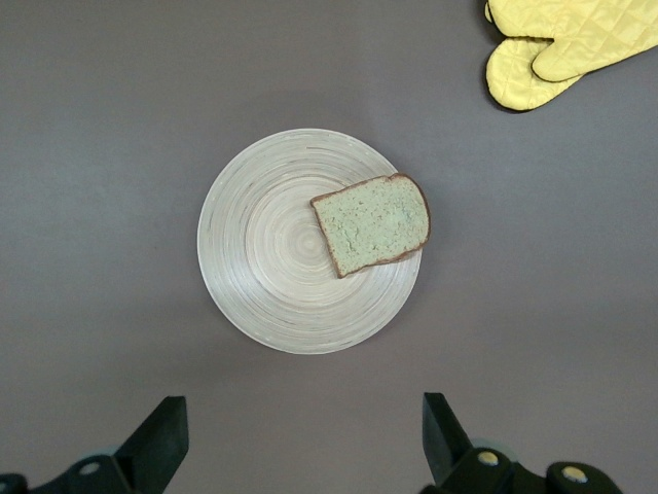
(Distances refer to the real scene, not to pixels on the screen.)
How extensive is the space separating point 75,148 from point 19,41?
0.160 meters

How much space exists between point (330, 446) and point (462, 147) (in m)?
0.471

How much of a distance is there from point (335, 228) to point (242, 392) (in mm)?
278

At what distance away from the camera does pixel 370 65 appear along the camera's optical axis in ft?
1.796

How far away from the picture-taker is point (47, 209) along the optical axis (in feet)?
1.850

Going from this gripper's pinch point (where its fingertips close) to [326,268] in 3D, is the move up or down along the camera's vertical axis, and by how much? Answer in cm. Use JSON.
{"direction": "up", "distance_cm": 3.9}

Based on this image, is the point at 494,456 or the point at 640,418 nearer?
the point at 494,456

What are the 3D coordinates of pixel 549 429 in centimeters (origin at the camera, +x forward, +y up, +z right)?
(58.0, -26.2, 31.9)

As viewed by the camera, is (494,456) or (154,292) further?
(154,292)

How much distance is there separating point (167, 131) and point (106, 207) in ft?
0.456

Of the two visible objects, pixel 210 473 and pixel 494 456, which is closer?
pixel 494 456

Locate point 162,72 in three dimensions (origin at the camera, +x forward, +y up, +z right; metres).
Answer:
(0.549, 0.248, -0.235)

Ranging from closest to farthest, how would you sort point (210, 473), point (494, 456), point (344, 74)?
point (494, 456) < point (344, 74) < point (210, 473)

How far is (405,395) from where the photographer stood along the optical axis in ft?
1.903

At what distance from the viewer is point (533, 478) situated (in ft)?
0.337

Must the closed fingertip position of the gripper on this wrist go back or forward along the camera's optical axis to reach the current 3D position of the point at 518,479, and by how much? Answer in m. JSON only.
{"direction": "back", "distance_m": 0.065}

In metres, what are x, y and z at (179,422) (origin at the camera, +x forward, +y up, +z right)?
(0.145, -0.063, -0.056)

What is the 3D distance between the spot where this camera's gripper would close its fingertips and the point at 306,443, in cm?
47.8

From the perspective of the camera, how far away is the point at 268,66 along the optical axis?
54.8 cm

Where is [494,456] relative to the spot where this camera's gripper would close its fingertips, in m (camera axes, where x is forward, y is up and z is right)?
(-0.062, 0.009, 0.052)

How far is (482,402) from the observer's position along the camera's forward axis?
579 mm

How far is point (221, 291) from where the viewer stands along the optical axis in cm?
54.3

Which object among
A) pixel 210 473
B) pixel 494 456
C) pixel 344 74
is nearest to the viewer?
pixel 494 456

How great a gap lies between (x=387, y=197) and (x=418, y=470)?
1.335ft

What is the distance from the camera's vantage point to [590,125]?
1.784 ft

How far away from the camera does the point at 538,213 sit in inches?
21.80

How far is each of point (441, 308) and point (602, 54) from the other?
1.305 feet
